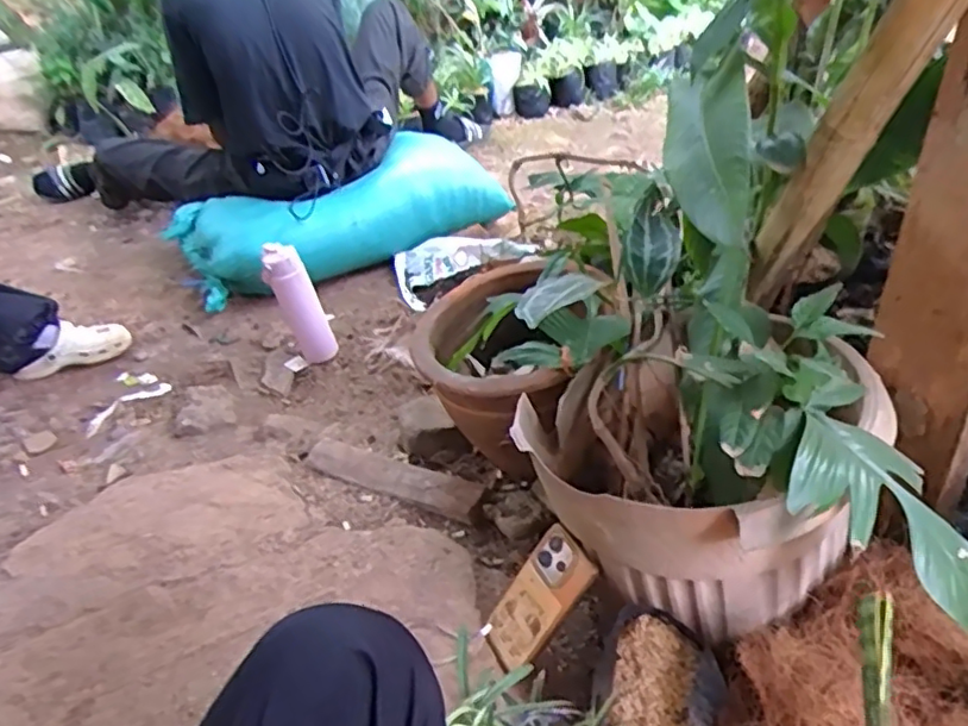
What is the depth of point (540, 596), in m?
0.764
